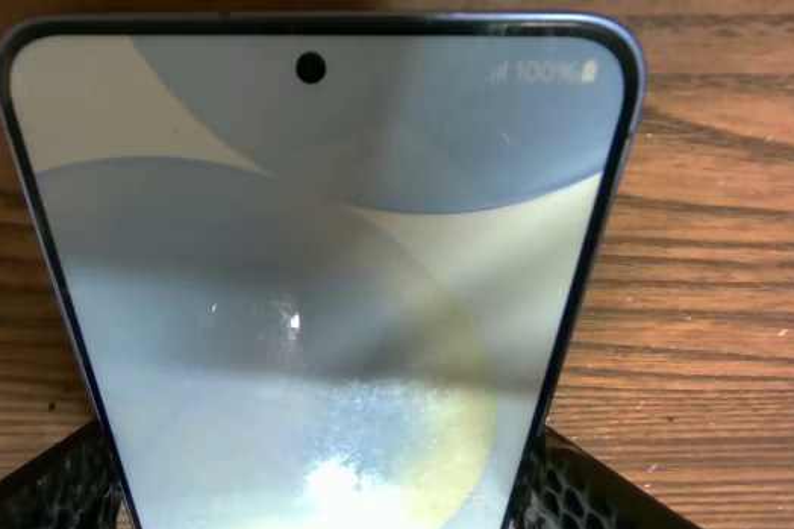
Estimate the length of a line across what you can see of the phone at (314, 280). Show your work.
Physical span ~ 7.8 cm
Endpoints: (56, 282), (586, 278)
Span in pixels = sqrt((586 - 56)**2 + (282 - 278)**2) = 530 px
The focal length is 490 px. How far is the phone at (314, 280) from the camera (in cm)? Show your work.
Depth = focal length * physical span / span in pixels = 490 * 7.8 / 530 = 7.2 cm
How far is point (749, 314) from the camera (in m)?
0.09
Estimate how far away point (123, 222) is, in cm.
6.7
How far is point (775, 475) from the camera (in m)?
0.12
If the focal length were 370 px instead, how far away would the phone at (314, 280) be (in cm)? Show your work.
Depth = focal length * physical span / span in pixels = 370 * 7.8 / 530 = 5.4 cm
